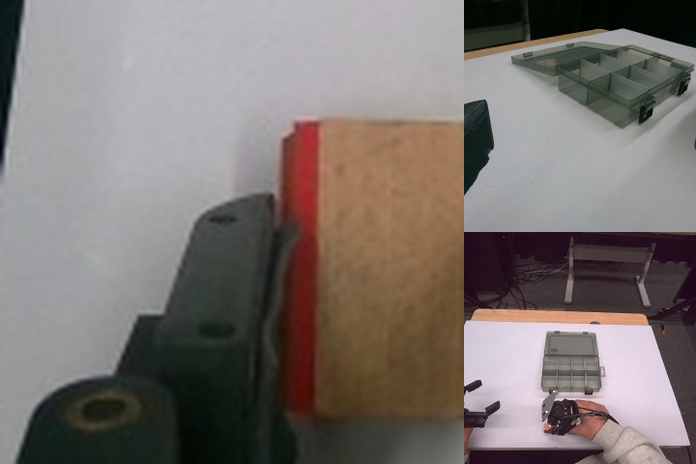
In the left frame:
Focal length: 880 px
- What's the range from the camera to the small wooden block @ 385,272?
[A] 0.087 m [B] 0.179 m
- A
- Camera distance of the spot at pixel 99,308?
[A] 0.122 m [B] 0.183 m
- A
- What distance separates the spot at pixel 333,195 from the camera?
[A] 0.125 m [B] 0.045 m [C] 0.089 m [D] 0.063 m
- C
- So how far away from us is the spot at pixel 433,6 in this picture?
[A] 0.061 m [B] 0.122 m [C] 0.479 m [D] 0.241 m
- B
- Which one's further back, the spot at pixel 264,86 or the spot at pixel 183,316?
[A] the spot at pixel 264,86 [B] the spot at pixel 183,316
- A
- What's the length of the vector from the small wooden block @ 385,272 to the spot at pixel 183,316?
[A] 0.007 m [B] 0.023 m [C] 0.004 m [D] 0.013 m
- B
